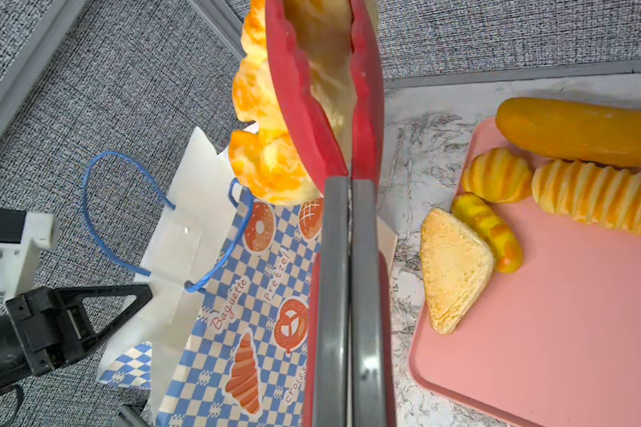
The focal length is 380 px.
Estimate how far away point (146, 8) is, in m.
0.690
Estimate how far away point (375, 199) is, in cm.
10.8
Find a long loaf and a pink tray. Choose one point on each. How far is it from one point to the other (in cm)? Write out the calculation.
Long loaf: at (616, 199), depth ≈ 40.9 cm
Pink tray: at (567, 352), depth ≈ 41.2 cm
Difference in the image plane ≈ 16.4 cm
Depth difference = 41.2 - 40.9 = 0.3 cm
Straight-line distance = sqrt(difference in the image plane^2 + depth difference^2) = sqrt(16.4^2 + 0.3^2) = 16.4 cm
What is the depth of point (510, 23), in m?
0.565
